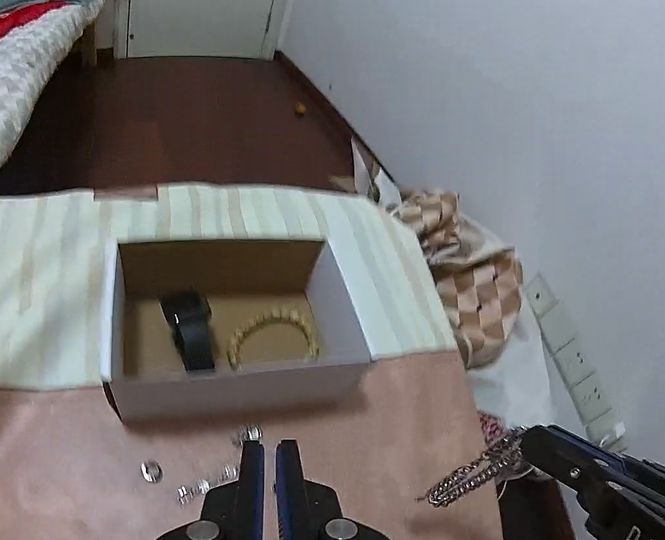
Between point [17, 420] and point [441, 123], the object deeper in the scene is point [441, 123].
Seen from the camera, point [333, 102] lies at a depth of 171.6 cm.
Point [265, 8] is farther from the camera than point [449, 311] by 113.6 cm.
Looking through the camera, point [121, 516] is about 19.9 cm away.
